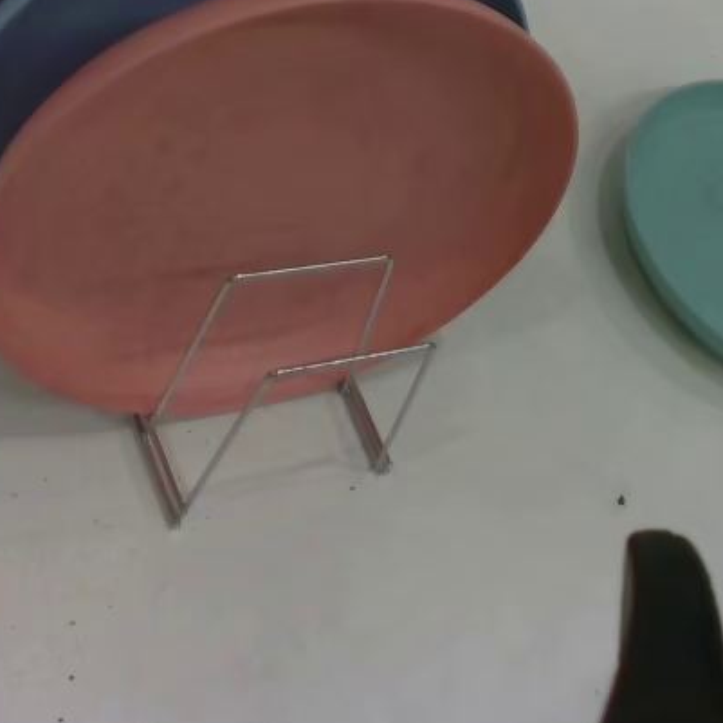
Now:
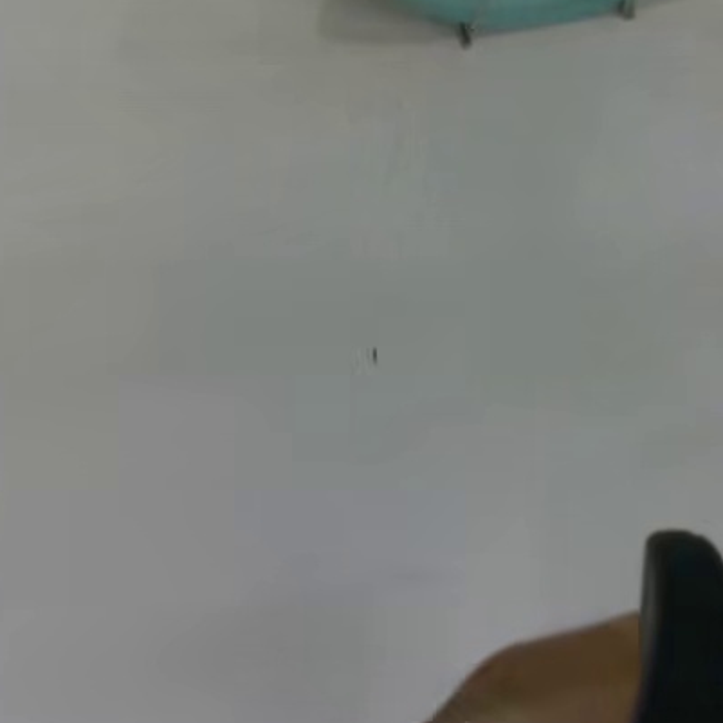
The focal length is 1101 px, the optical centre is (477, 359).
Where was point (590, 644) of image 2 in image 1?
out of view
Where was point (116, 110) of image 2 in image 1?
out of view
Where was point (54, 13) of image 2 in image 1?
out of view
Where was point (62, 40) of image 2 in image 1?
out of view
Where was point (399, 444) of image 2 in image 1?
out of view
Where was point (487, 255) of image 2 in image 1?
out of view
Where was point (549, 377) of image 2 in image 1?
out of view
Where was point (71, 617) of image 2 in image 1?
out of view
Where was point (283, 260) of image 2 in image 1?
out of view
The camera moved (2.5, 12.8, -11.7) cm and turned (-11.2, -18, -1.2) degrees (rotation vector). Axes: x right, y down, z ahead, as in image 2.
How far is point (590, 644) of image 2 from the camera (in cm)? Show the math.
In image 1: out of view, so can't triangulate
Depth by eye ≈ 45.4 cm
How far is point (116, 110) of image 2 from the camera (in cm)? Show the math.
In image 1: out of view, so can't triangulate
Depth by eye ≈ 50.8 cm
